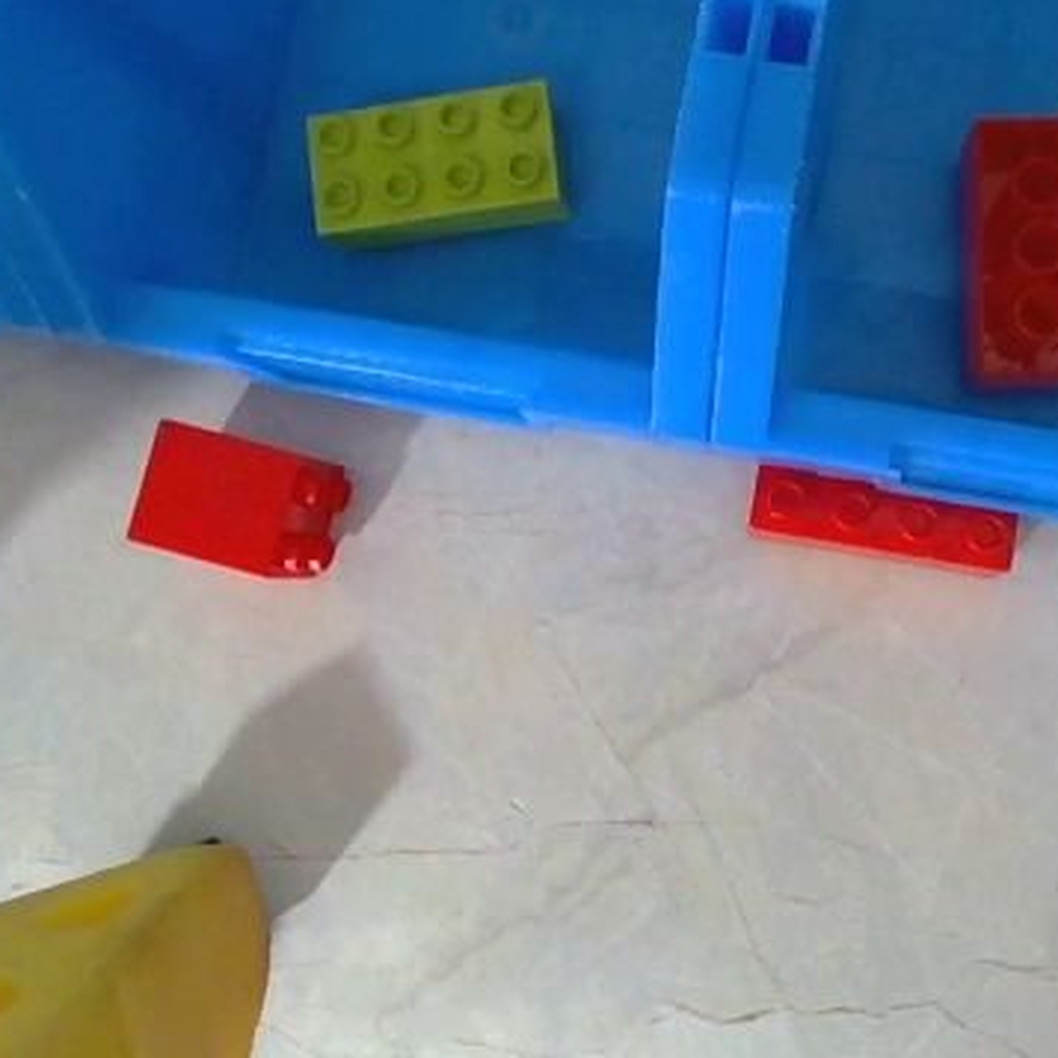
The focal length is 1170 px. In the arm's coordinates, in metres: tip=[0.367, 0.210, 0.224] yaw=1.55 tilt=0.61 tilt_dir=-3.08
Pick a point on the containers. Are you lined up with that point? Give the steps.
Containers: at (721, 318)
Where the gripper would land, going straight down: (725, 725)
Error right in the image ≈ 0.002 m
Error up in the image ≈ 0.082 m
Image right, in the arm's axes = (cos(yaw), sin(yaw)) = (cos(1.55), sin(1.55)) = (0.021, 1.000)
Image up, in the arm's axes = (-sin(yaw), cos(yaw)) = (-1.000, 0.021)
Move = error right × image right + error up × image up = 0.002 × (0.021, 1.000) + 0.082 × (-1.000, 0.021) = (-0.082, 0.004) m
Goal = tip + move = (0.367, 0.210) + (-0.082, 0.004) = (0.285, 0.214) m
Length of the move = √((-0.082)² + 0.004²) = 0.082 m
Lined up (within 0.02 m)? 0.082 ≥ 0.02, so no
